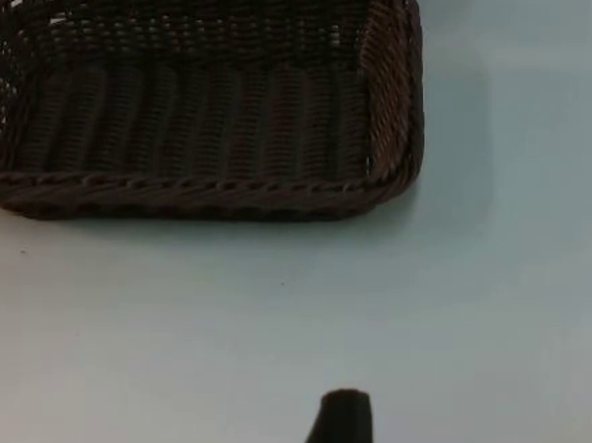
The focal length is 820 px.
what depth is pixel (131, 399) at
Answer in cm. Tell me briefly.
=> The estimated depth of pixel (131, 399) from the camera is 43.8 centimetres.
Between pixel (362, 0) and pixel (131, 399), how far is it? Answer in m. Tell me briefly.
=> distance from pixel (131, 399) to pixel (362, 0) is roughly 0.295 metres
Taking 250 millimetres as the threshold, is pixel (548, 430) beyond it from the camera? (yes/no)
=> yes
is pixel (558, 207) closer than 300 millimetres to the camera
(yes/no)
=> no
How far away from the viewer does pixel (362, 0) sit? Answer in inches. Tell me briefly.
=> In camera coordinates, pixel (362, 0) has a depth of 21.6 inches.
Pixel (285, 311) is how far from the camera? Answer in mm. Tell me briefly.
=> Measured from the camera, pixel (285, 311) is 464 millimetres away.
